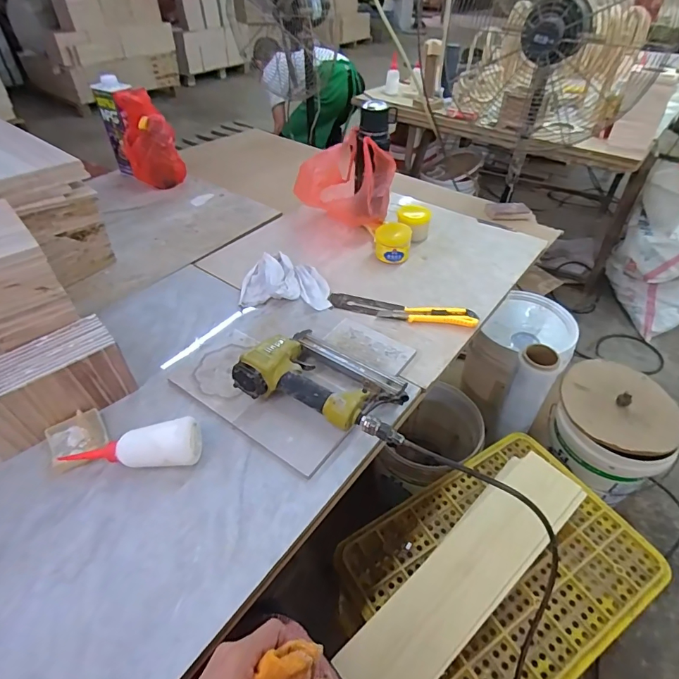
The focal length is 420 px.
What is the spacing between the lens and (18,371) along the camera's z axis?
58.3cm

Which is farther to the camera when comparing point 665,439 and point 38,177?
point 665,439

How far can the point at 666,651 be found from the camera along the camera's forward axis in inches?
39.67

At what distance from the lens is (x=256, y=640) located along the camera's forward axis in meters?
0.368

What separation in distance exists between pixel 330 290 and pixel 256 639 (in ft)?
2.050

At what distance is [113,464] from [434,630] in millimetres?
582

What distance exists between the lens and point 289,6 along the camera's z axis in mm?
1491

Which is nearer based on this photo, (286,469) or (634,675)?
(286,469)

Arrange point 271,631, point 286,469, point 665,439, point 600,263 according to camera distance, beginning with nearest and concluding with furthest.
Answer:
point 271,631 < point 286,469 < point 665,439 < point 600,263

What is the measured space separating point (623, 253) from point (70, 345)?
6.664ft

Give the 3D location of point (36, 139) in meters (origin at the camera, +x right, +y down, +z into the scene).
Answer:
(-0.639, -0.423, 0.896)

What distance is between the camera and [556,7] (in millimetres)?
1010

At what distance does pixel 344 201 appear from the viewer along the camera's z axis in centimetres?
108.0

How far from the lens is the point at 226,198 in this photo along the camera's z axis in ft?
3.931

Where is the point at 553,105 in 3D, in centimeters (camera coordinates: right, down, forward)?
(89.9, -98.5, 178.8)

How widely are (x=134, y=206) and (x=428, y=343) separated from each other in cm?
92.6

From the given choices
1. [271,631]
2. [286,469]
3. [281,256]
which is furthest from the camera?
[281,256]

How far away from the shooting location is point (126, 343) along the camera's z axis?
0.764 m

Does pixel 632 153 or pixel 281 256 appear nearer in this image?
pixel 281 256

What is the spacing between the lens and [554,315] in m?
1.298

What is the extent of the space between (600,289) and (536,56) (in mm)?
1231

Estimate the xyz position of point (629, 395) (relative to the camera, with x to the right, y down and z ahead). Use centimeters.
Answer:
(78.0, 15.1, 114.3)

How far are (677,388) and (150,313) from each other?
1.801 m
